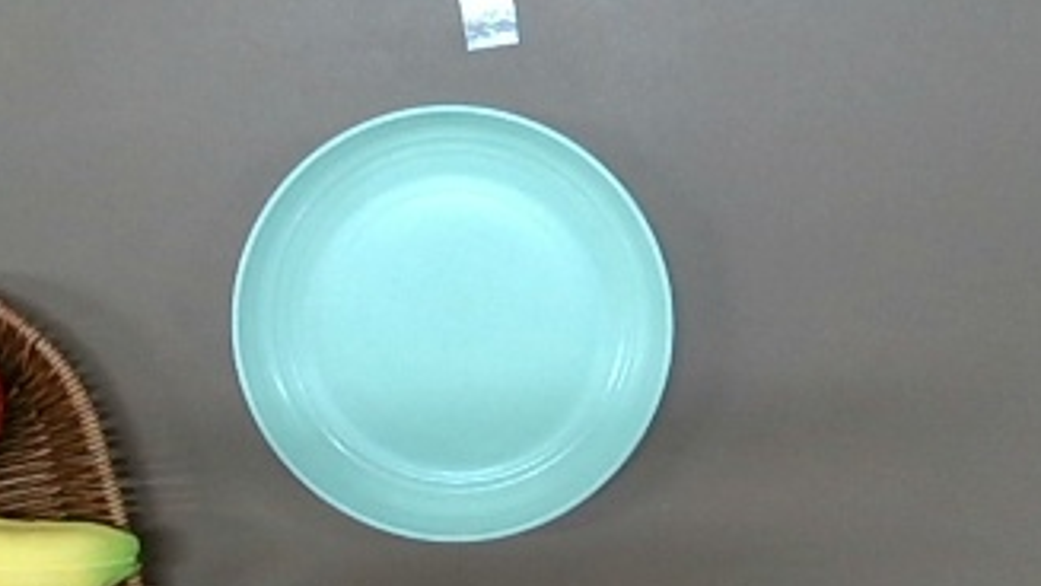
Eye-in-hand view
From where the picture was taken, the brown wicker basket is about 587 millimeters away.
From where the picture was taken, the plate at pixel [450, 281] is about 572 millimeters away.
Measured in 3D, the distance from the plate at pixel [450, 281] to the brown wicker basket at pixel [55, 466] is 208 millimeters.
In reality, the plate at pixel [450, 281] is 197 millimeters wide.
